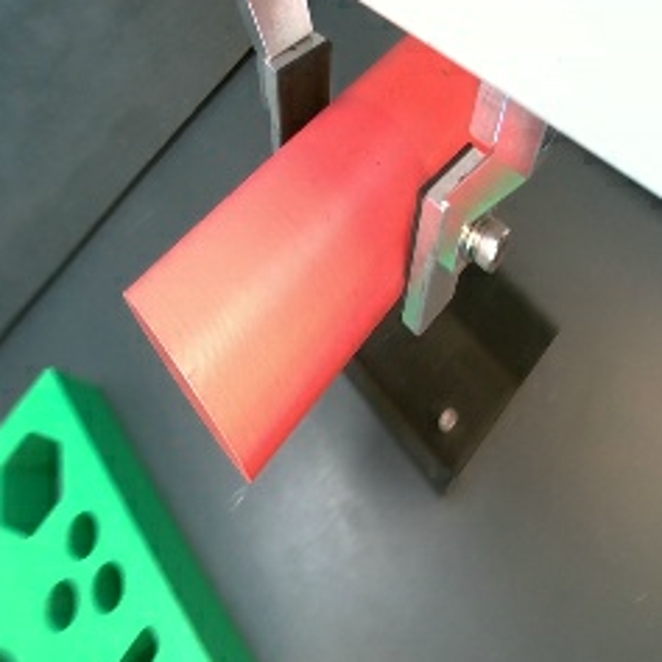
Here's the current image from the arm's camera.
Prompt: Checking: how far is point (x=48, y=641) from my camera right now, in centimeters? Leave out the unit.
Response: 26.5

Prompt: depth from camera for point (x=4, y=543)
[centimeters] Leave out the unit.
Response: 28.6

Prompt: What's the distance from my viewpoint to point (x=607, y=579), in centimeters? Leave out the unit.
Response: 26.2

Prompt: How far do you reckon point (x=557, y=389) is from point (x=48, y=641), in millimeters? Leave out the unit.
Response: 344

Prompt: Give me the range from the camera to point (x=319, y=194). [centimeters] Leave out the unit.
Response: 12.8

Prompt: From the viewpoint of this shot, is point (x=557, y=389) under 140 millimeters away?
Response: No.

